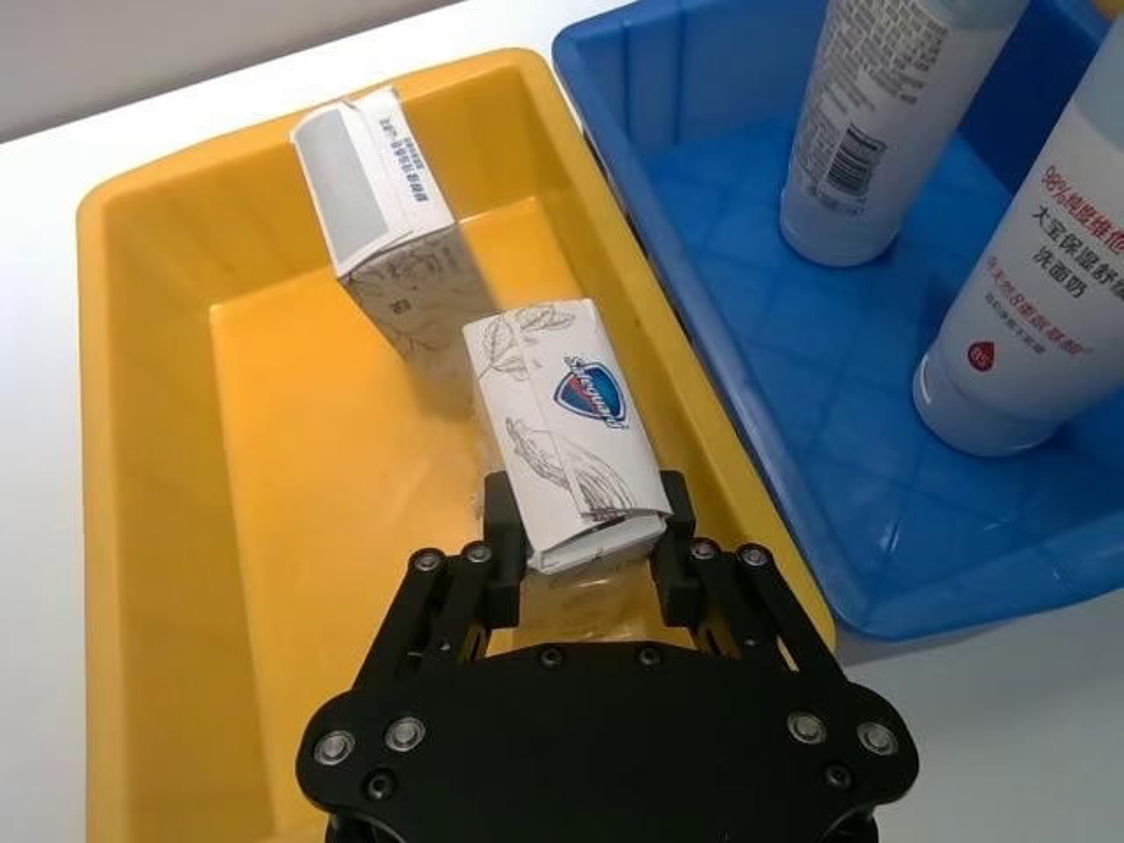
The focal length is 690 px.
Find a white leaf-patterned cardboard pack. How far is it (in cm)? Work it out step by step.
Pixel: (562, 422)
Opposite edges: (530, 305), (606, 557)
Apparent size = √((606 − 530)² + (557 − 305)²) = 263 px
Physical size ≈ 6.1 cm
Distance from the camera = focal length × physical size ÷ apparent size = 690 × 6.1 ÷ 263 = 16.0 cm
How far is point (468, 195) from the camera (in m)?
0.304
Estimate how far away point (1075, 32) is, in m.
0.240
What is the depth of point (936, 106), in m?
0.203
